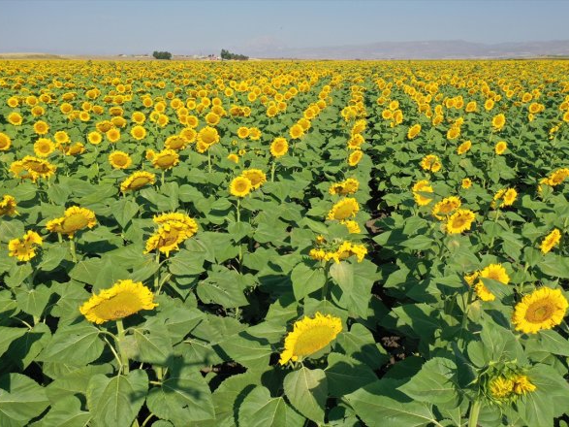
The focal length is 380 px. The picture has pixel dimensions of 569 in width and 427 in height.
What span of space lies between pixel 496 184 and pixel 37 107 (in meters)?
11.3

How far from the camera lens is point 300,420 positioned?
7.06ft

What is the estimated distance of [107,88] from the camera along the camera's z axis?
17428 millimetres

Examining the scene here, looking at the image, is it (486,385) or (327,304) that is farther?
(327,304)

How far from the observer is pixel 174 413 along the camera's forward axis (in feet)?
6.99

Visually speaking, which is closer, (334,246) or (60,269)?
(334,246)

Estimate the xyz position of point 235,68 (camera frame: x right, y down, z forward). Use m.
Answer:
(-4.15, -12.21, 31.85)

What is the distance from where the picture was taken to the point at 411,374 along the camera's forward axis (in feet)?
8.58

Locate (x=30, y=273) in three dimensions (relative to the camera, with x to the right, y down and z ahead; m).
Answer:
(-1.89, 0.44, 2.85)

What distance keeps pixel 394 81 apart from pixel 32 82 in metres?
19.5

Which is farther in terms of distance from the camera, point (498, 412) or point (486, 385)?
point (498, 412)

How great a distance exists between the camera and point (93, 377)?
2170mm

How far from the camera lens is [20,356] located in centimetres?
265

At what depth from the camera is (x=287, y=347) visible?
7.06ft

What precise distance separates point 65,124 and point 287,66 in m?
29.0

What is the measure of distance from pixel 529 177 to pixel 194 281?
755 centimetres

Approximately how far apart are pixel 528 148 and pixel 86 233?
9.67m

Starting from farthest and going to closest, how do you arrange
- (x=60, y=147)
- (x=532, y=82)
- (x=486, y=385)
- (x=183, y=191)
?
(x=532, y=82) > (x=60, y=147) > (x=183, y=191) > (x=486, y=385)

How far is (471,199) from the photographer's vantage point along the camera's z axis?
5.79 m

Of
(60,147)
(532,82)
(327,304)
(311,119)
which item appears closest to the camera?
(327,304)

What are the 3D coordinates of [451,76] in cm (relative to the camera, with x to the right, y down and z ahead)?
(1137, -935, 2548)

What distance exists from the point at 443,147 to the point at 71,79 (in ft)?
66.4

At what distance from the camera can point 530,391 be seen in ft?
4.98
